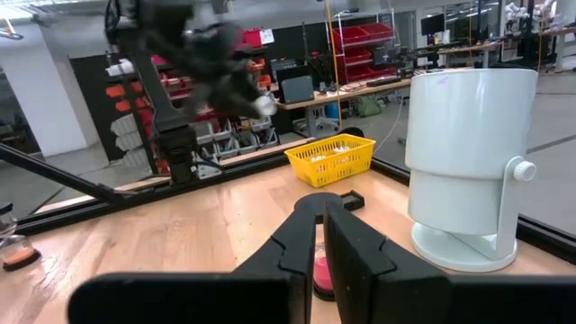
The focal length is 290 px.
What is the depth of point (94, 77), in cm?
352.2
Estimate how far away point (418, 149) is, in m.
0.291
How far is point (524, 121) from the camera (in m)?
0.252
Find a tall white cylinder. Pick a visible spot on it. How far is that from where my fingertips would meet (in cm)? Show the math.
Where the fingertips would meet: at (317, 213), depth: about 10.9 cm
Tall white cylinder: at (469, 115), depth: about 25.2 cm
Forward = object depth - fingertip depth = 25.2 - 10.9 = 14.3 cm
Right of the fingertips: about 14.6 cm
Down from the fingertips: about -6.1 cm
Distance = sqrt(forward^2 + right^2 + down^2) = sqrt(14.3^2 + 14.6^2 + (-6.1)^2) = 21.3 cm
